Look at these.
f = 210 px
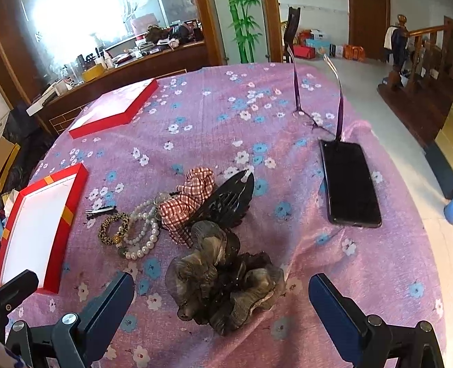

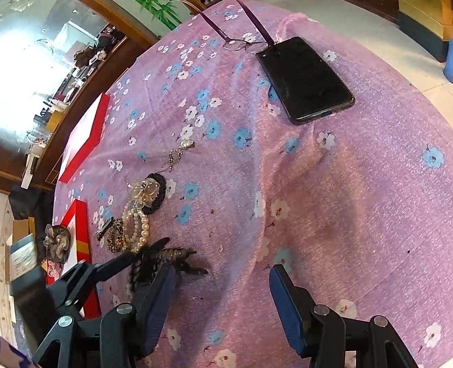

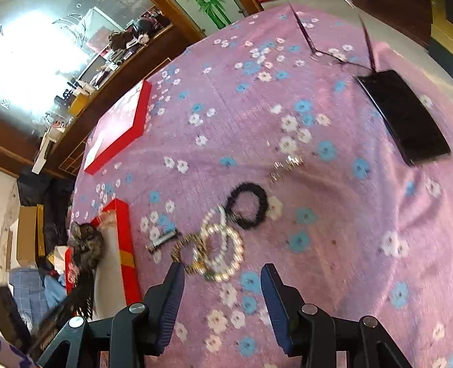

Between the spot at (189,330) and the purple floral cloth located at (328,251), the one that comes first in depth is the purple floral cloth located at (328,251).
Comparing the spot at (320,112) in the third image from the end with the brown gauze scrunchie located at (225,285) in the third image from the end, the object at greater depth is the spot at (320,112) in the third image from the end.
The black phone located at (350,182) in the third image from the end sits 26.2cm from the camera.
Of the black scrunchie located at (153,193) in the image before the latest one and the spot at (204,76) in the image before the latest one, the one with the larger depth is the spot at (204,76) in the image before the latest one.
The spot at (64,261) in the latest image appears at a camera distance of 77.8cm.
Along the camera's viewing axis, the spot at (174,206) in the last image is 31.3cm out.
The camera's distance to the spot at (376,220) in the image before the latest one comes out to 13.9cm.
